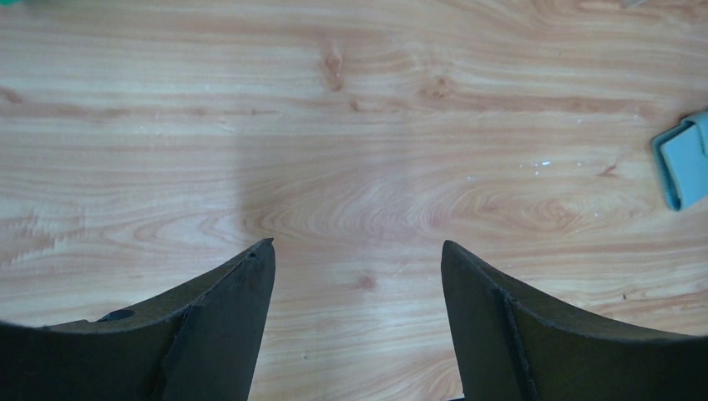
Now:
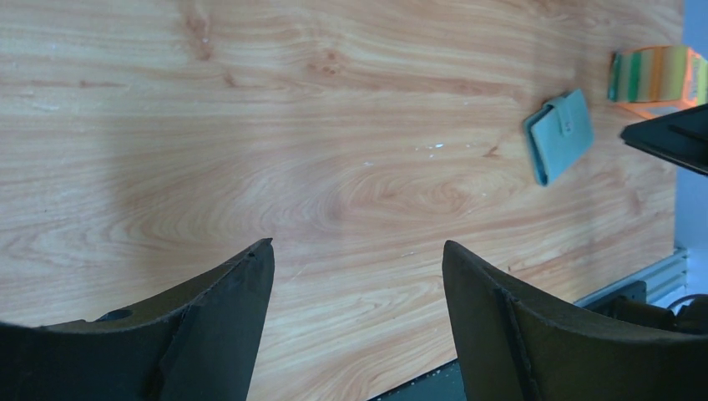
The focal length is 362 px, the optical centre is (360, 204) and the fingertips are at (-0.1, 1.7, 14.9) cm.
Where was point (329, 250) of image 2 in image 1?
[428, 253]
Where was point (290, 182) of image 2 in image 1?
[398, 191]
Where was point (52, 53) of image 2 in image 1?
[237, 91]
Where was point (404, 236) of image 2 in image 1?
[503, 248]
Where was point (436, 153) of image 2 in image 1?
[542, 171]
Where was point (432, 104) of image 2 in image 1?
[541, 123]
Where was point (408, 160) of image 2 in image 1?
[512, 177]
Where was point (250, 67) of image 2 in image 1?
[372, 94]
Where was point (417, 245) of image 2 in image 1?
[515, 258]
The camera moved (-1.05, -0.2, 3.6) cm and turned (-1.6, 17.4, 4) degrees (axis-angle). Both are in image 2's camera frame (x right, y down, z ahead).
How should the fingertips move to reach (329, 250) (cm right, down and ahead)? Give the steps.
Match in image 1: (428, 253)
Lens distortion: small
Corrected for the turn = (428, 253) rotated by (1.6, -17.4, -4) degrees = (320, 241)
Parallax in x = 320 - 329 = -9 px, too small to triangulate
Estimated depth ≈ 27.5 cm
Right of the camera = (x - centre x) · depth / focal length = (329 - 360) · 27.5 / 362 = -2.4 cm
Down from the camera = (y - centre y) · depth / focal length = (250 - 204) · 27.5 / 362 = 3.5 cm
Offset = (right, down, depth) - fingertips = (-2.4, 3.5, 27.5) - (-0.1, 1.7, 14.9) = (-2.3, 1.8, 12.6) cm
Between the fingers? no
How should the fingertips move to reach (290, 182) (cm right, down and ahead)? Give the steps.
Match in image 1: (398, 191)
Lens distortion: small
Corrected for the turn = (398, 191) rotated by (1.6, -17.4, -4) degrees = (286, 182)
Parallax in x = 286 - 290 = -4 px, too small to triangulate
Estimated depth ≈ 25.5 cm
Right of the camera = (x - centre x) · depth / focal length = (290 - 360) · 25.5 / 362 = -4.9 cm
Down from the camera = (y - centre y) · depth / focal length = (182 - 204) · 25.5 / 362 = -1.5 cm
Offset = (right, down, depth) - fingertips = (-4.9, -1.5, 25.5) - (-0.1, 1.7, 14.9) = (-4.8, -3.2, 10.6) cm
Between the fingers? no
